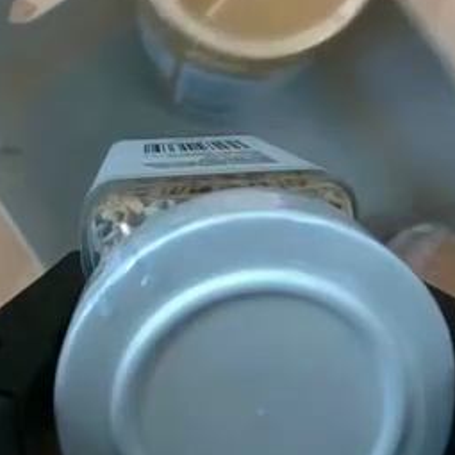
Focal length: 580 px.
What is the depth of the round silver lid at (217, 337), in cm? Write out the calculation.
Real size ≈ 4.2 cm
Endpoints: (66, 339), (448, 336)
Apparent size = √((448 - 66)² + (339 - 336)²) = 382 px
Distance from the camera = focal length · real size / apparent size = 580 · 4.2 / 382 = 6.4 cm
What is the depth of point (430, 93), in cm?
18.0
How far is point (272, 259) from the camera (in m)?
0.062
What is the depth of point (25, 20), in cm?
19.4
